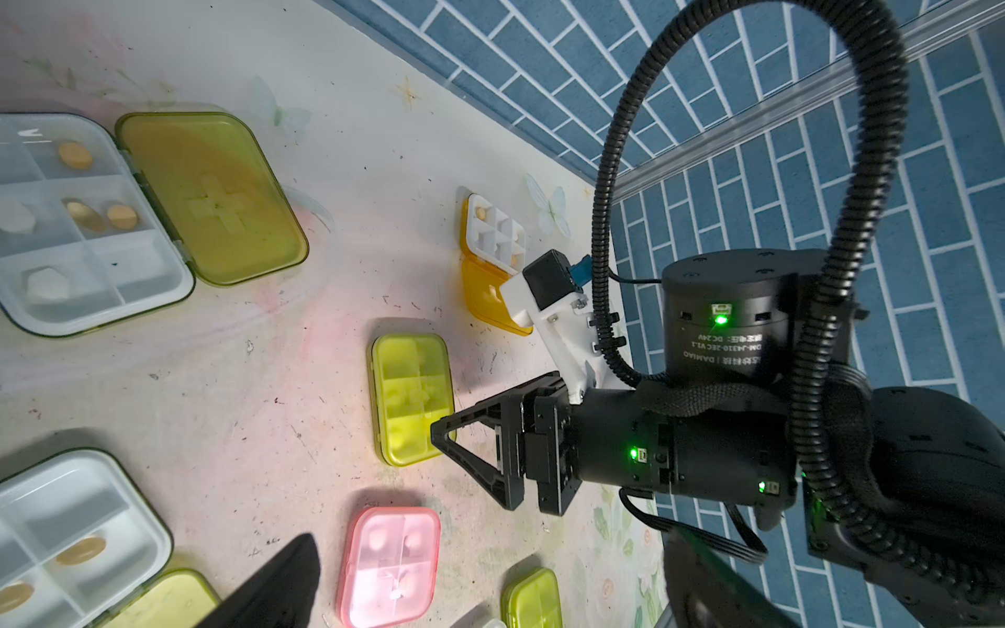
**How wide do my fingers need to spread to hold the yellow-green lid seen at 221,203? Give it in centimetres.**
7.2

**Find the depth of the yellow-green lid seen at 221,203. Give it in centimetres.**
22.5

